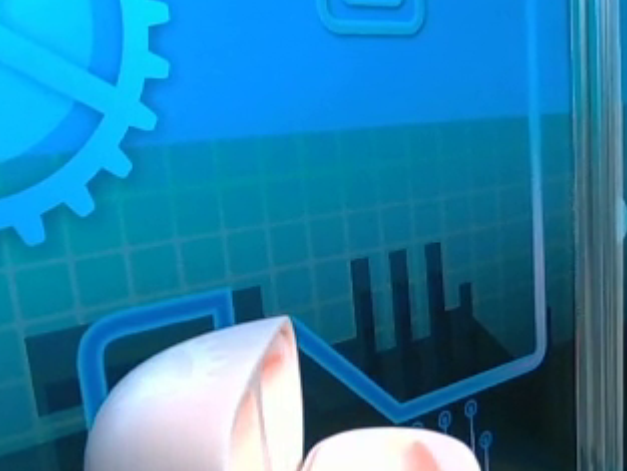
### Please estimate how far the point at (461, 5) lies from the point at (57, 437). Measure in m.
Approximately 0.492 m.

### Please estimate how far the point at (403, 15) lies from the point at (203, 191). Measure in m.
Approximately 0.241 m.

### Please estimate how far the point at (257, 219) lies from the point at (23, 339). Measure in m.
Approximately 0.186 m.

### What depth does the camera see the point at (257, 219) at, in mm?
Roughly 597 mm from the viewpoint.

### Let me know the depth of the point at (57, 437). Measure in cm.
Maybe 51.4 cm.

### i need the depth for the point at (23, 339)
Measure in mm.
Depth: 501 mm.

